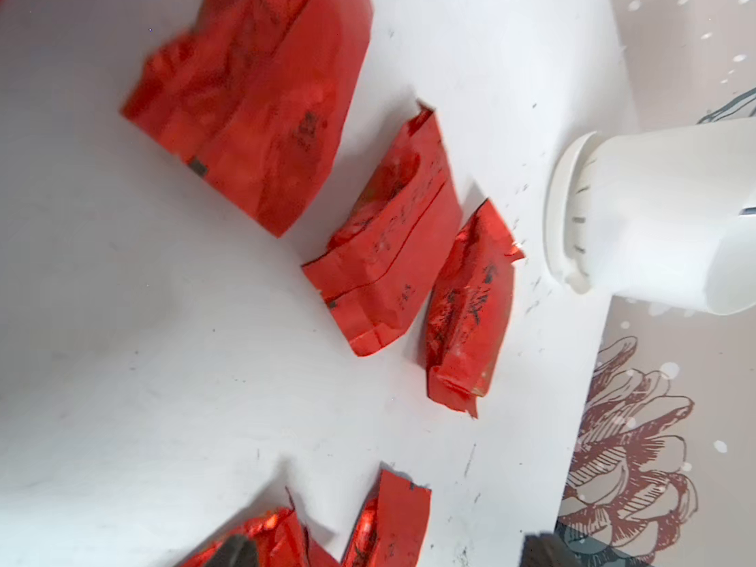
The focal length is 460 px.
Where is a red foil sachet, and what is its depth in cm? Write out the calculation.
Location: (244, 92)
Opposite edges: (198, 16), (350, 101)
Span in the image = √((350 − 198)² + (101 − 16)²) = 174 px
Actual span ≈ 4.7 cm
Distance = focal length × actual span ÷ span in the image = 460 × 4.7 ÷ 174 = 12.4 cm
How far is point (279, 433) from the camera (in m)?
0.17
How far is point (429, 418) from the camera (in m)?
0.25
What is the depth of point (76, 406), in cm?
12.1
